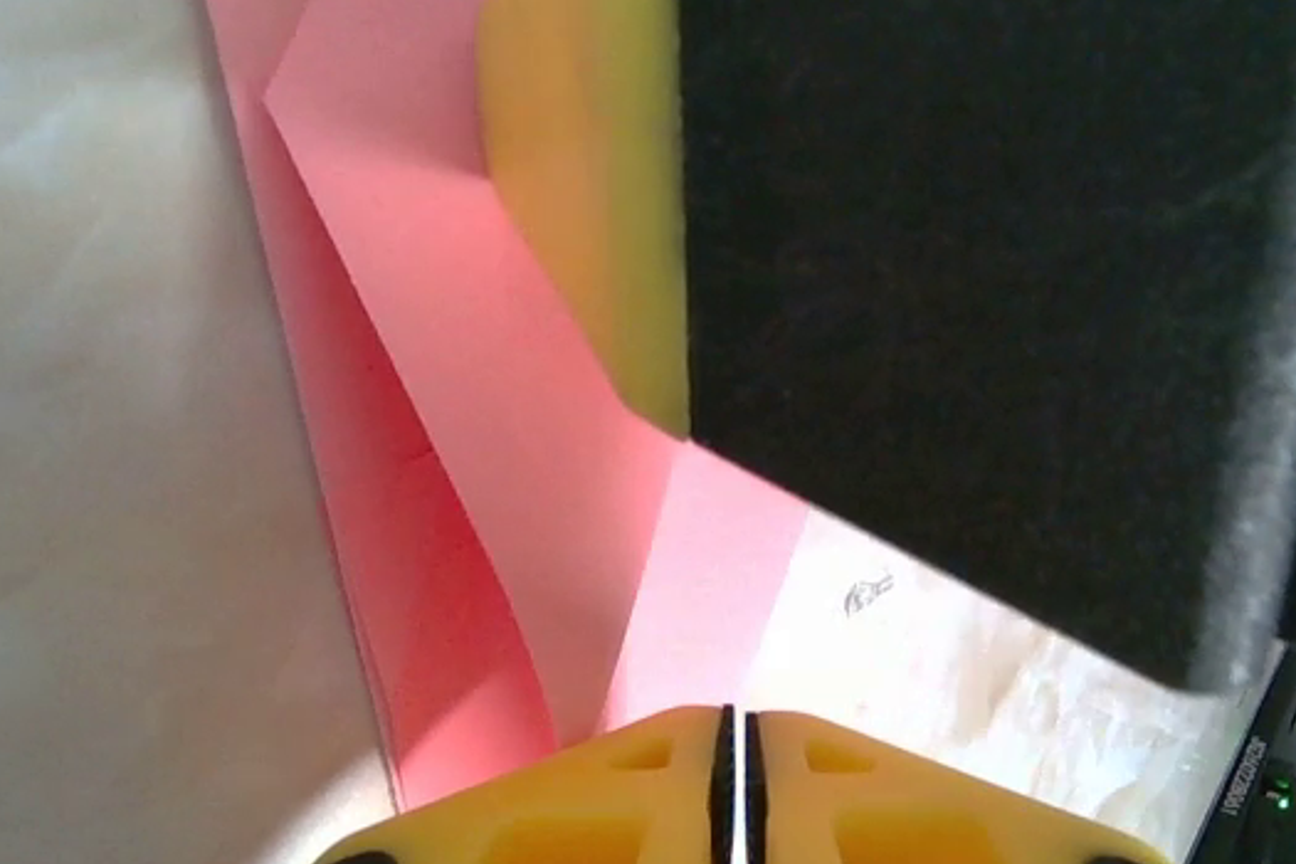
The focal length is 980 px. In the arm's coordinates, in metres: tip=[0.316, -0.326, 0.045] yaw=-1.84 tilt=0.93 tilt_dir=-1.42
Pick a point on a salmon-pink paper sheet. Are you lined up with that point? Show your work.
Salmon-pink paper sheet: at (561, 576)
Where the gripper would land, going straight down: (558, 681)
Offset right in the image ≈ 0.001 m
Offset up in the image ≈ 0.013 m
Image right, in the arm's axes = (cos(yaw), sin(yaw)) = (cos(-1.84), sin(-1.84)) = (-0.266, -0.964)
Image up, in the arm's axes = (-sin(yaw), cos(yaw)) = (0.964, -0.266)
Move = offset right × image right + offset up × image up = 0.001 × (-0.266, -0.964) + 0.013 × (0.964, -0.266) = (0.012, -0.004) m
Goal = tip + move = (0.316, -0.326) + (0.012, -0.004) = (0.328, -0.330) m
Length of the move = √(0.012² + (-0.004)²) = 0.013 m
Lined up (within 0.02 m)? 0.013 < 0.02, so yes
